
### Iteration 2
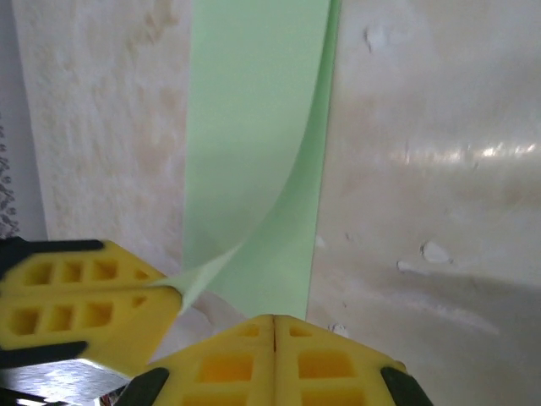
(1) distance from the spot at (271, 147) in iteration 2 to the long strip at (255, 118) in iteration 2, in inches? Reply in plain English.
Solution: Close to 0.7 in.
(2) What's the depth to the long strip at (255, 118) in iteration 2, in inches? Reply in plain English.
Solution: I'd estimate 6.3 in.

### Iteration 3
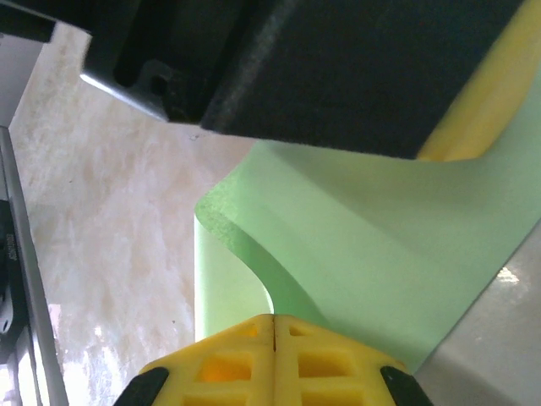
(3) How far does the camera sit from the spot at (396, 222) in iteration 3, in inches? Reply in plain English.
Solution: Maybe 3.9 in.
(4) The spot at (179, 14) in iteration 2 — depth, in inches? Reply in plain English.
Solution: That's 7.6 in.

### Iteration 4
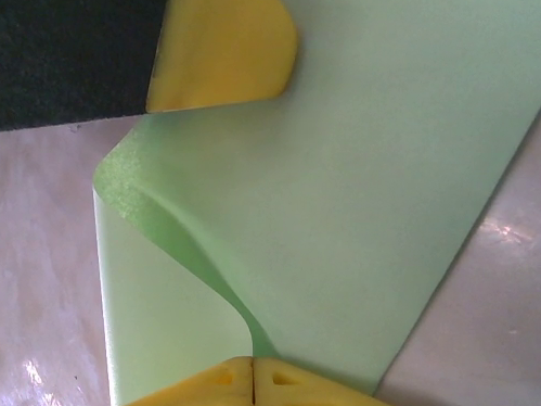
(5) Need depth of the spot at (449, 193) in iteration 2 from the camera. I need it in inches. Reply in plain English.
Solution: Its depth is about 4.0 in.
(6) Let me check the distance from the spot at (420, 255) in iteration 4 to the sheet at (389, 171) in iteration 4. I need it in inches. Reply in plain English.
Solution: About 0.7 in, straight-line.

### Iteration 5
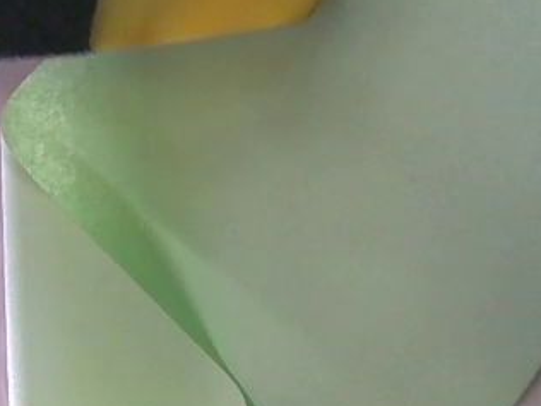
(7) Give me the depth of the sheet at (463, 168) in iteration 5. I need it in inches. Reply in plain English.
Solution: It's 3.4 in away.
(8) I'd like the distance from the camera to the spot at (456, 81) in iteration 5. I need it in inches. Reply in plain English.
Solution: I'd say 3.5 in.
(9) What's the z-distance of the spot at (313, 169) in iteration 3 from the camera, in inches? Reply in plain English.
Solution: It's about 4.8 in away.
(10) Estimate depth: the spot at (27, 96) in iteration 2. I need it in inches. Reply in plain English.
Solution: 22.6 in.
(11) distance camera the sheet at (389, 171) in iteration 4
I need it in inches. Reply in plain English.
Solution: The depth is 3.4 in.
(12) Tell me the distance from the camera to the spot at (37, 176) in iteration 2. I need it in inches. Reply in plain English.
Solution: 25.0 in or so.
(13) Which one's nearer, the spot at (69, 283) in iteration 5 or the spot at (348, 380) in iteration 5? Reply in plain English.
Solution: That's the spot at (348, 380) in iteration 5.
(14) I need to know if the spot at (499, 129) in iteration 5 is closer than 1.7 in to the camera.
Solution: No
